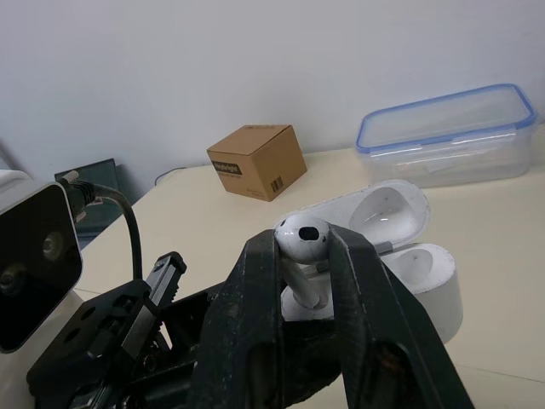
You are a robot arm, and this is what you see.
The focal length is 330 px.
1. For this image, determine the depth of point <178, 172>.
It's roughly 84 cm from the lens.
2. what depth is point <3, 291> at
9 cm, roughly.
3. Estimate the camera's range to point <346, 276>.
It's roughly 7 cm from the lens.
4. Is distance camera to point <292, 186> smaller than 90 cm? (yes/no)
yes
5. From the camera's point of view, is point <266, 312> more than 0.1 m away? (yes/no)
no
